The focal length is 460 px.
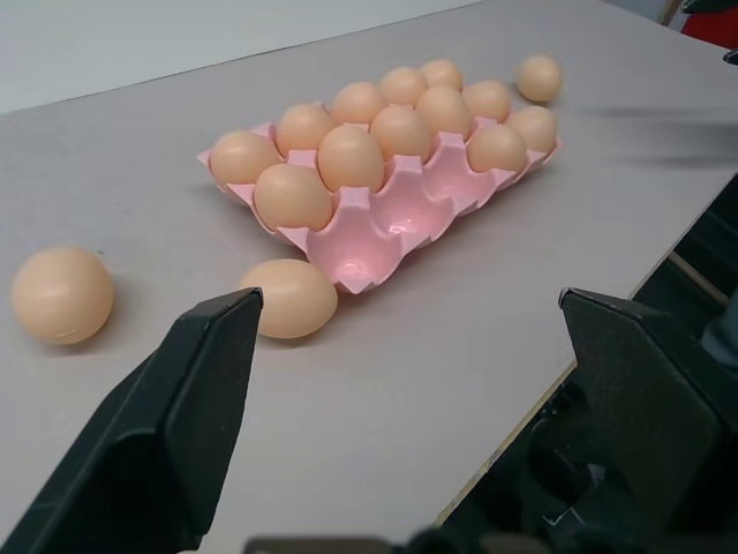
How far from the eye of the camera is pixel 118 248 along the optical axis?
0.249 metres

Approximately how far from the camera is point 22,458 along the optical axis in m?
0.173

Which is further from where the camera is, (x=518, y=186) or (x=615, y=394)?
(x=518, y=186)

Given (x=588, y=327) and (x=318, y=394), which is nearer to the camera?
(x=588, y=327)

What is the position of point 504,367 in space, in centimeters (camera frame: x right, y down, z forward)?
(6.8, 4.4, 23.0)

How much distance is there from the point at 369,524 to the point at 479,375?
88 millimetres

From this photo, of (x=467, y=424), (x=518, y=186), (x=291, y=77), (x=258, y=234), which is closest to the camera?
(x=467, y=424)

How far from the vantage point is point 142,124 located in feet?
1.083

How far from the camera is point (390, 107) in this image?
0.285 m

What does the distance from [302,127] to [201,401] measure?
0.763 ft

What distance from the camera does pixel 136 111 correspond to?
34.0 centimetres

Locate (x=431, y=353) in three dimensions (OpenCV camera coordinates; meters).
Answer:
(0.032, 0.037, 0.230)

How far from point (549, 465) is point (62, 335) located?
0.622m

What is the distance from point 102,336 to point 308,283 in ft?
0.332

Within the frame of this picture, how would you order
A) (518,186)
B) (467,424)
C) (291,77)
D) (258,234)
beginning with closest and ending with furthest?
(467,424), (258,234), (518,186), (291,77)

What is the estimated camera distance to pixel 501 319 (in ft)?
0.821

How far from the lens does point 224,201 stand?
28.7 centimetres

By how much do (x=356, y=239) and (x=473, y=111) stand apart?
0.526 feet

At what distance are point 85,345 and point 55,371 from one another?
0.052 ft

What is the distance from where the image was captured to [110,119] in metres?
0.329

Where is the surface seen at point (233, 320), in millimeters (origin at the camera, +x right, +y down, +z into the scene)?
(-25, 7, 82)

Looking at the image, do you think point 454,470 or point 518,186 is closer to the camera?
point 454,470

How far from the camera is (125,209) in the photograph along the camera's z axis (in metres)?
0.270
